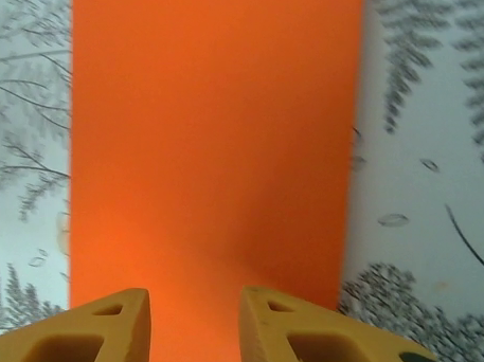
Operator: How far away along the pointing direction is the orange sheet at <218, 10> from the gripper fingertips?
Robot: approximately 5.2 cm
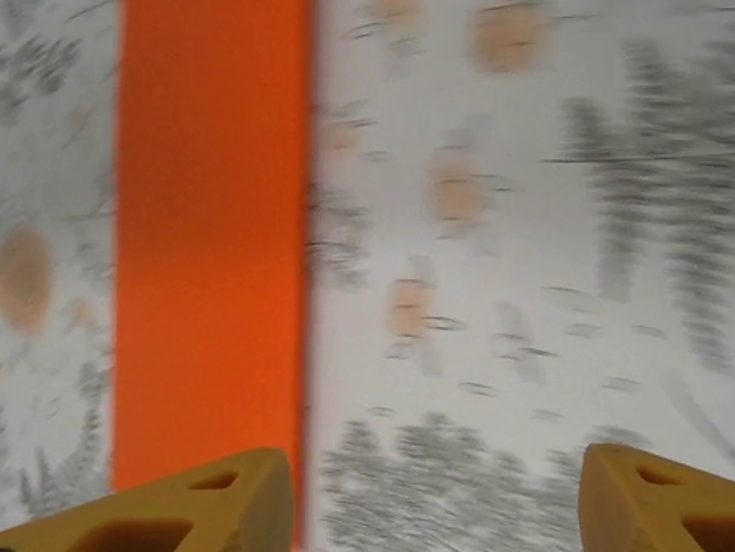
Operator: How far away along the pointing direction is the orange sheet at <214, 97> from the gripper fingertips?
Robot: approximately 14.7 cm
